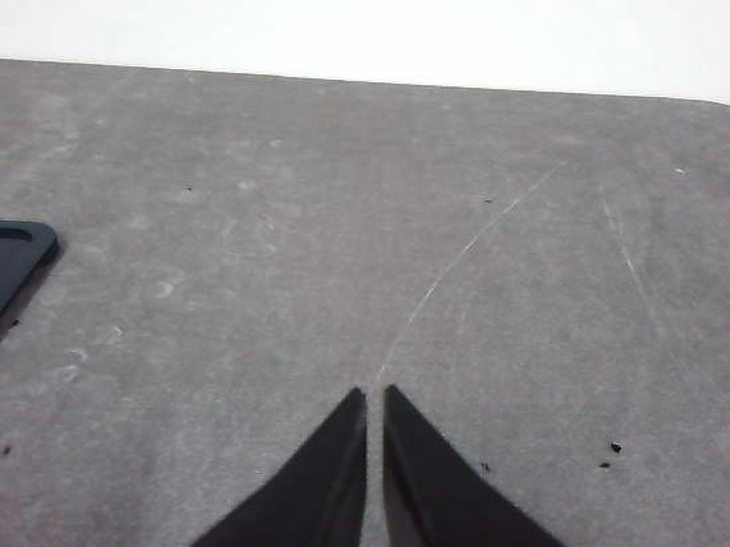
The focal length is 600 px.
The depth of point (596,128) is 0.64m.
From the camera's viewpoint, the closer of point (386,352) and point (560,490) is point (560,490).
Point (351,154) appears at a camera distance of 0.53m.
